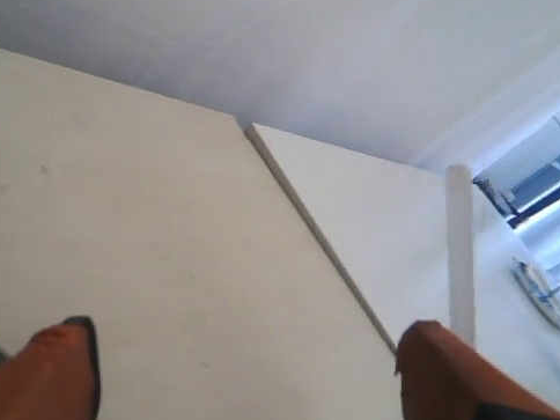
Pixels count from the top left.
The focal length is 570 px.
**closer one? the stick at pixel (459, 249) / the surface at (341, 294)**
Going with the surface at (341, 294).

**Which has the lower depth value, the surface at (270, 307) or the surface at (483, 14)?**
The surface at (270, 307) is nearer.

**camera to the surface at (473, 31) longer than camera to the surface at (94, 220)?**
Yes

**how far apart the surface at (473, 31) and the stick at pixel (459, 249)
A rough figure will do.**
19 in or so.

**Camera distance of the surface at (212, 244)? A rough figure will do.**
Looks like 25 in.

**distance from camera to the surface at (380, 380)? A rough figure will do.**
Close to 28 in.

